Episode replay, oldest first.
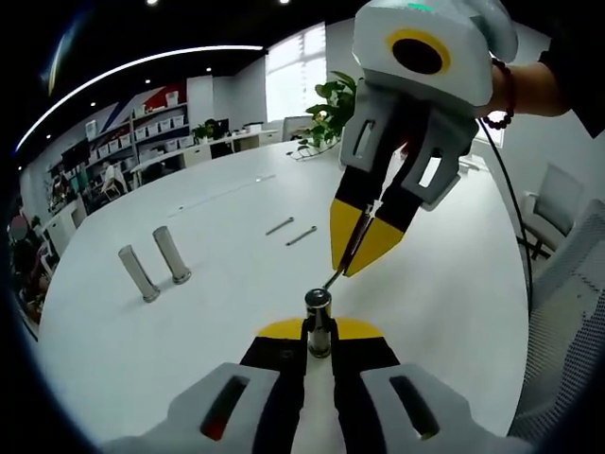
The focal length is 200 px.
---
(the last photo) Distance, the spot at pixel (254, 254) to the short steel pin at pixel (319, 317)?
Around 151mm.

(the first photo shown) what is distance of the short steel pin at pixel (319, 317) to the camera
Around 102mm.

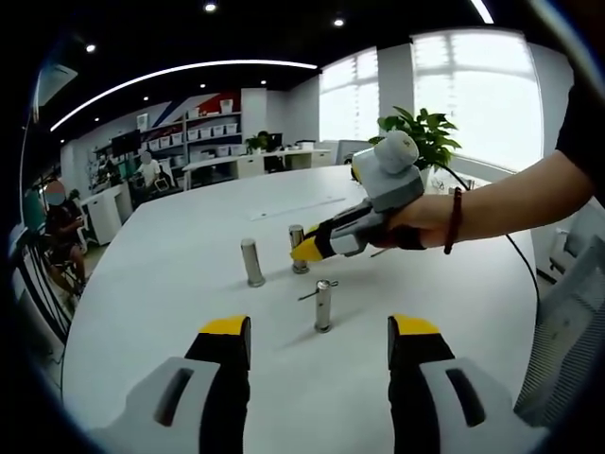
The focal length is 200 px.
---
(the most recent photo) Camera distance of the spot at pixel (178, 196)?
Around 752mm.

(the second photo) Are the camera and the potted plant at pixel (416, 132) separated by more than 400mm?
Yes.

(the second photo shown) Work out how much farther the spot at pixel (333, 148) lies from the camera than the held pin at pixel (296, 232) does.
Around 3533mm.

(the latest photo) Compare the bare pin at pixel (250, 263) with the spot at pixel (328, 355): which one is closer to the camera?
The spot at pixel (328, 355).

